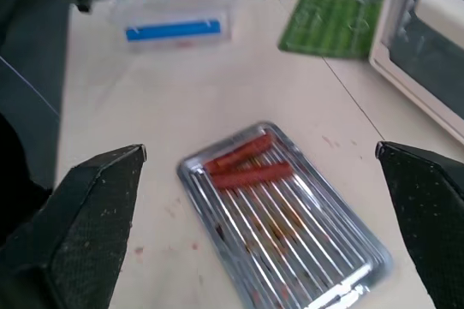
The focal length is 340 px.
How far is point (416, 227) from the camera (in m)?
0.081
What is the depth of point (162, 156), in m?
0.423
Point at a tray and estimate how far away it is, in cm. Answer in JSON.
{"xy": [335, 284], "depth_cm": 30.8}
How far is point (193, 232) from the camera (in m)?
0.354
